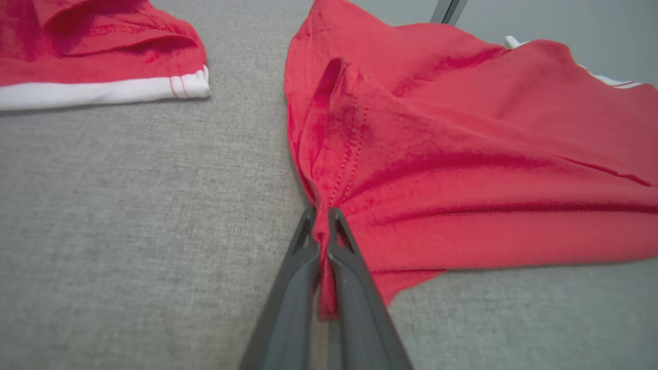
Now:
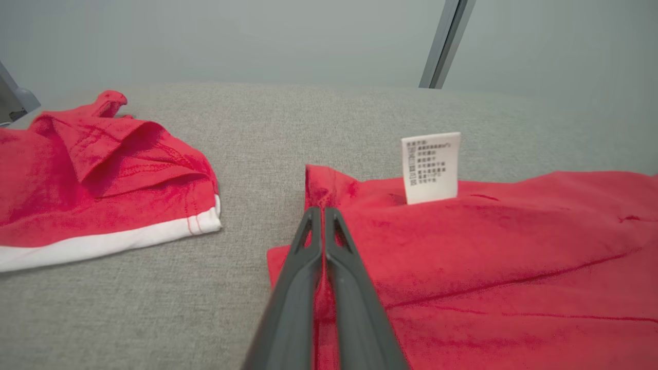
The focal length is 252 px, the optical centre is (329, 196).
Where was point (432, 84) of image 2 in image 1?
hidden
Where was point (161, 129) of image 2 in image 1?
[142, 1]
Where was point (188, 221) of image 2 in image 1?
[170, 80]
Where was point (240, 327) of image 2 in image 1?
[228, 186]
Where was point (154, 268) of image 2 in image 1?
[127, 124]
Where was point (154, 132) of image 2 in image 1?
[134, 2]
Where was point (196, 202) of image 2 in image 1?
[181, 65]
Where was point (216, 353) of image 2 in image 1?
[198, 208]
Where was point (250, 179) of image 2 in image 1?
[244, 61]
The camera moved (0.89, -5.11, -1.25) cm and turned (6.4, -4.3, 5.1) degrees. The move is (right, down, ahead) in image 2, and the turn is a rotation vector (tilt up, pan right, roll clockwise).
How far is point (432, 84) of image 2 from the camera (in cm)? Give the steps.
Same point in image 1: hidden, so can't triangulate
Depth by eye ≈ 63.3 cm
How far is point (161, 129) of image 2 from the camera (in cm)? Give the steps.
Same point in image 1: (142, 1)
Lens distortion: too large to triangulate
Depth by eye ≈ 19.4 cm
